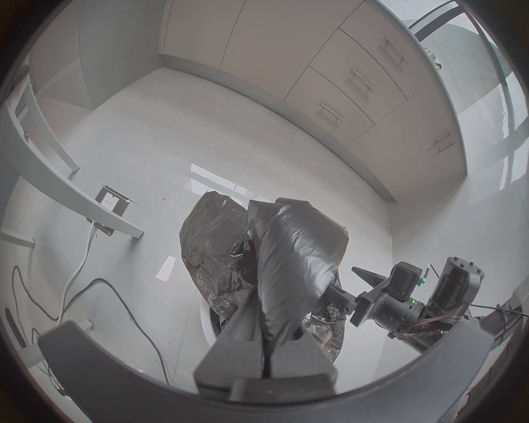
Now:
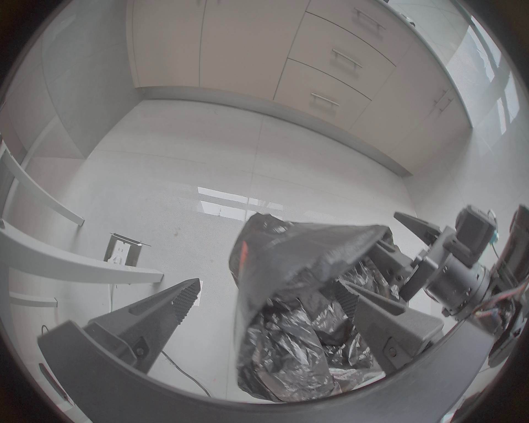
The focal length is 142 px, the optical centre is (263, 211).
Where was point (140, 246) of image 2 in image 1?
[127, 202]
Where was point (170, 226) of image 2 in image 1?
[160, 190]
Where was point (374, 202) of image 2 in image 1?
[353, 217]
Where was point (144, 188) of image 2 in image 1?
[144, 150]
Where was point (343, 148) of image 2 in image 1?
[338, 161]
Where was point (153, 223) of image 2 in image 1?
[145, 184]
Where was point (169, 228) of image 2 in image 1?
[158, 192]
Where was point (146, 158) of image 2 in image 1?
[153, 123]
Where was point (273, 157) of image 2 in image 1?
[269, 152]
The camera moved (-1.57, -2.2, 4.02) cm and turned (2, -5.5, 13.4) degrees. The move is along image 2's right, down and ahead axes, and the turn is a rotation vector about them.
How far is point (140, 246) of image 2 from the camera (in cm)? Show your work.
Match in image 1: (127, 202)
Lens distortion: too large to triangulate
Estimated depth ≈ 31.1 cm
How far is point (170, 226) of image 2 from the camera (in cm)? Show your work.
Match in image 1: (160, 190)
Lens distortion: too large to triangulate
Estimated depth ≈ 36.0 cm
